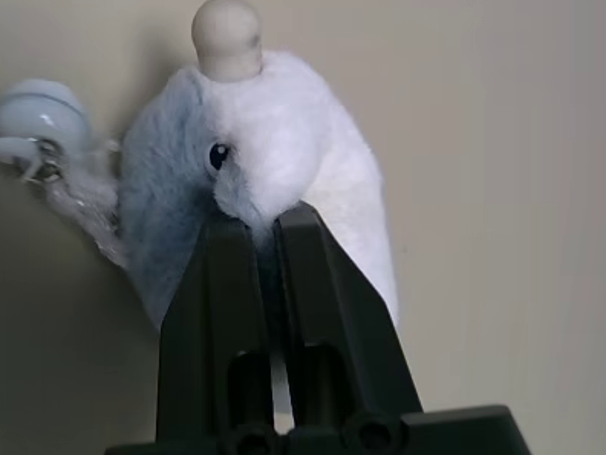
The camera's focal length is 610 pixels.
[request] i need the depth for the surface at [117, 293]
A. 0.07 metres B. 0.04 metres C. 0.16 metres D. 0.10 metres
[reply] C.
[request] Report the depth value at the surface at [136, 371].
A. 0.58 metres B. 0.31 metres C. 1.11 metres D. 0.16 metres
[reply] D.
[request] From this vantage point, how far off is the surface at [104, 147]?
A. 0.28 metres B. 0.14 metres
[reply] B.
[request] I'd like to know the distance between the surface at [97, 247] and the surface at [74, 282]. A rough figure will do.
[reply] 0.01 metres
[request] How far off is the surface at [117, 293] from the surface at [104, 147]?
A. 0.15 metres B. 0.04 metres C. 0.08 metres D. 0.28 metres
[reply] B.
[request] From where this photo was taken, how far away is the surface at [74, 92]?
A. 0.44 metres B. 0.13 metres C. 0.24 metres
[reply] B.
